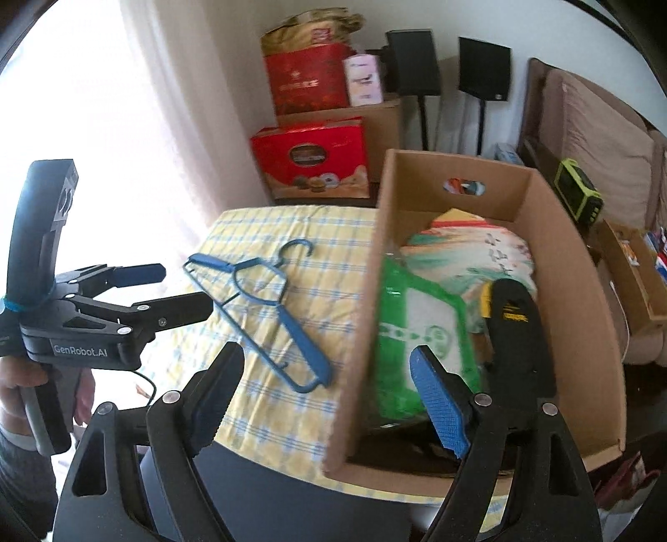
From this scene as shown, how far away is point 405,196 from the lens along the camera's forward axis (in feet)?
1.265

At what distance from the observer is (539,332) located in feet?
0.716

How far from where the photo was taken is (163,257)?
1.831 feet

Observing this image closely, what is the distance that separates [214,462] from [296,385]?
144 millimetres

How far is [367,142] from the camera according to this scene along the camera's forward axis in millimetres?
684

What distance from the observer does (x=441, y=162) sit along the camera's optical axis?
326mm

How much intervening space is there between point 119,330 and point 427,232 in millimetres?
363

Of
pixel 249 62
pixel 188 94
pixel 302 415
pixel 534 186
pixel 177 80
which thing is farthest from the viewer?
pixel 249 62

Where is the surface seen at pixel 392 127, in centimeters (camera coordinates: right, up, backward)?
(18.9, 42.4, -63.0)

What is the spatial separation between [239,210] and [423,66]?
668 millimetres

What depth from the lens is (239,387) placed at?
269mm

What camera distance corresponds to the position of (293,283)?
1.182 ft

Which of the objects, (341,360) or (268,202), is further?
(268,202)

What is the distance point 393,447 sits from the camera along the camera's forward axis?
19.4 cm

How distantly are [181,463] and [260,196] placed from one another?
72.0cm

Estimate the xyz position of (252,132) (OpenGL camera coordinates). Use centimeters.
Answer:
(-22.2, 43.4, -66.6)

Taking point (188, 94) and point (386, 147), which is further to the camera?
point (386, 147)
